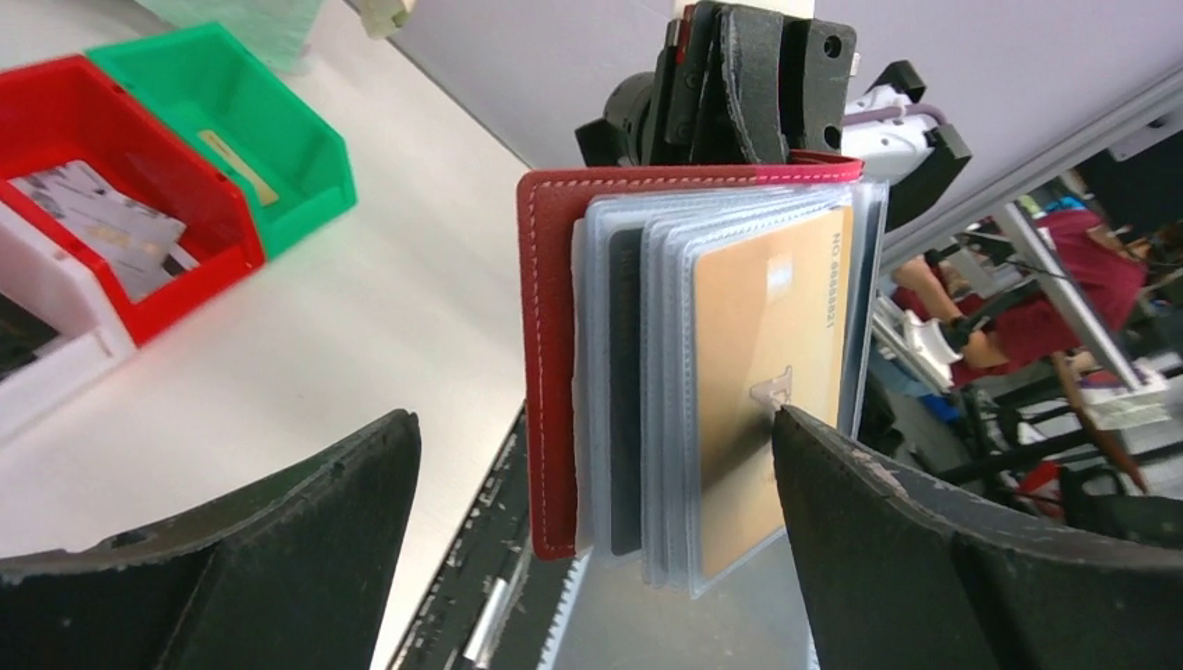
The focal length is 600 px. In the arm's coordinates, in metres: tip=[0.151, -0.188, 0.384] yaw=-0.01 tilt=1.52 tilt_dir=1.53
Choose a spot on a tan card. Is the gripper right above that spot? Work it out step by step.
Tan card: at (770, 279)
Spot straight below the gripper: (593, 411)
Gap right in the image ≈ 0.018 m
Gap up in the image ≈ 0.020 m
Image right, in the arm's axes = (cos(yaw), sin(yaw)) = (cos(-0.01), sin(-0.01)) = (1.000, -0.010)
Image up, in the arm's axes = (-sin(yaw), cos(yaw)) = (0.010, 1.000)
Move = gap right · image right + gap up · image up = 0.018 · (1.000, -0.010) + 0.020 · (0.010, 1.000) = (0.018, 0.020) m
Target = tip + move = (0.151, -0.188) + (0.018, 0.020) = (0.169, -0.168) m
Length of the move = √(0.018² + 0.020²) = 0.027 m
Lined up (within 0.02 m)? 0.027 ≥ 0.02, so no
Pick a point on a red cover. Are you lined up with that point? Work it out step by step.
Red cover: at (555, 194)
Spot straight below the gripper: (593, 411)
Gap right in the image ≈ -0.030 m
Gap up in the image ≈ 0.034 m
Image right, in the arm's axes = (cos(yaw), sin(yaw)) = (cos(-0.01), sin(-0.01)) = (1.000, -0.010)
Image up, in the arm's axes = (-sin(yaw), cos(yaw)) = (0.010, 1.000)
Move = gap right · image right + gap up · image up = -0.030 · (1.000, -0.010) + 0.034 · (0.010, 1.000) = (-0.030, 0.034) m
Target = tip + move = (0.151, -0.188) + (-0.030, 0.034) = (0.121, -0.154) m
Length of the move = √((-0.030)² + 0.034²) = 0.045 m
Lined up (within 0.02 m)? 0.045 ≥ 0.02, so no
